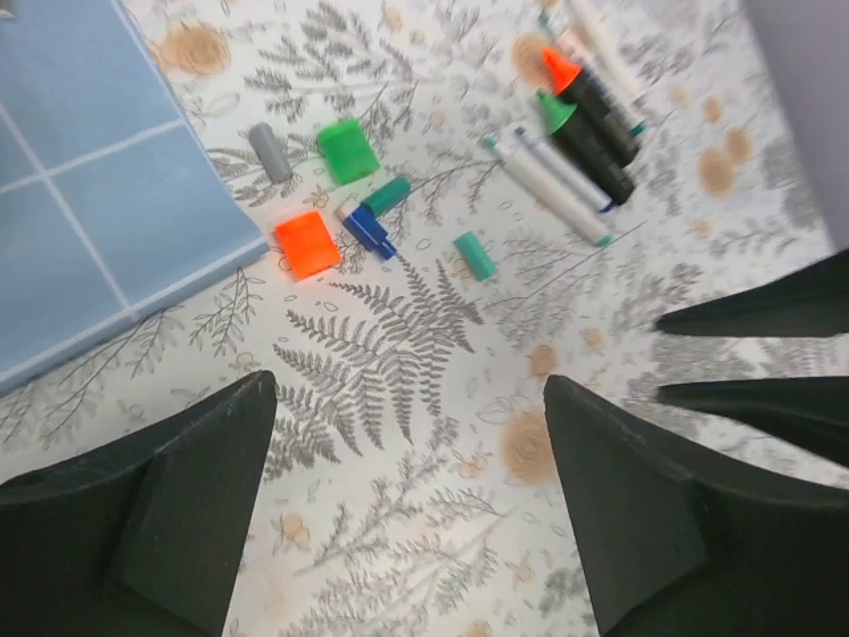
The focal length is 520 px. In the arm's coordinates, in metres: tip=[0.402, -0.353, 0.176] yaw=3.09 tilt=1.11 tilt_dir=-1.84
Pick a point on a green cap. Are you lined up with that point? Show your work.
Green cap: at (352, 159)
Spot straight below the gripper: (304, 401)
Offset right in the picture: about 0.015 m
Offset up in the picture: about 0.134 m
Picture right, in the arm's axes = (cos(yaw), sin(yaw)) = (cos(3.09), sin(3.09)) = (-0.999, 0.052)
Picture up, in the arm's axes = (-sin(yaw), cos(yaw)) = (-0.052, -0.999)
Move = offset right * picture right + offset up * picture up = 0.015 * (-0.999, 0.052) + 0.134 * (-0.052, -0.999) = (-0.022, -0.133) m
New position = tip + move = (0.402, -0.353) + (-0.022, -0.133) = (0.380, -0.486) m
Distance to move = sqrt((-0.022)^2 + (-0.133)^2) = 0.135 m
Lined up (within 0.02 m)? 0.135 >= 0.02, so no
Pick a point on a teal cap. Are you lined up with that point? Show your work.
Teal cap: at (482, 266)
Spot straight below the gripper: (304, 401)
Offset right in the picture: about 0.104 m
Offset up in the picture: about 0.085 m
Picture right, in the arm's axes = (cos(yaw), sin(yaw)) = (cos(3.09), sin(3.09)) = (-0.999, 0.052)
Picture up, in the arm's axes = (-sin(yaw), cos(yaw)) = (-0.052, -0.999)
Move = offset right * picture right + offset up * picture up = 0.104 * (-0.999, 0.052) + 0.085 * (-0.052, -0.999) = (-0.108, -0.080) m
New position = tip + move = (0.402, -0.353) + (-0.108, -0.080) = (0.294, -0.433) m
Distance to move = sqrt((-0.108)^2 + (-0.080)^2) = 0.134 m
Lined up (within 0.02 m)? 0.134 >= 0.02, so no
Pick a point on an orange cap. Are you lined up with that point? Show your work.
Orange cap: at (564, 72)
Spot straight below the gripper: (304, 401)
Offset right in the picture: about 0.160 m
Offset up in the picture: about 0.226 m
Picture right, in the arm's axes = (cos(yaw), sin(yaw)) = (cos(3.09), sin(3.09)) = (-0.999, 0.052)
Picture up, in the arm's axes = (-sin(yaw), cos(yaw)) = (-0.052, -0.999)
Move = offset right * picture right + offset up * picture up = 0.160 * (-0.999, 0.052) + 0.226 * (-0.052, -0.999) = (-0.172, -0.217) m
New position = tip + move = (0.402, -0.353) + (-0.172, -0.217) = (0.230, -0.570) m
Distance to move = sqrt((-0.172)^2 + (-0.217)^2) = 0.277 m
Lined up (within 0.02 m)? 0.277 >= 0.02, so no
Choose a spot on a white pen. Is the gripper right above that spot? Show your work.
White pen: at (532, 175)
Spot straight below the gripper: (304, 401)
Offset right in the picture: about 0.138 m
Offset up in the picture: about 0.150 m
Picture right, in the arm's axes = (cos(yaw), sin(yaw)) = (cos(3.09), sin(3.09)) = (-0.999, 0.052)
Picture up, in the arm's axes = (-sin(yaw), cos(yaw)) = (-0.052, -0.999)
Move = offset right * picture right + offset up * picture up = 0.138 * (-0.999, 0.052) + 0.150 * (-0.052, -0.999) = (-0.146, -0.143) m
New position = tip + move = (0.402, -0.353) + (-0.146, -0.143) = (0.256, -0.496) m
Distance to move = sqrt((-0.146)^2 + (-0.143)^2) = 0.204 m
Lined up (within 0.02 m)? 0.204 >= 0.02, so no
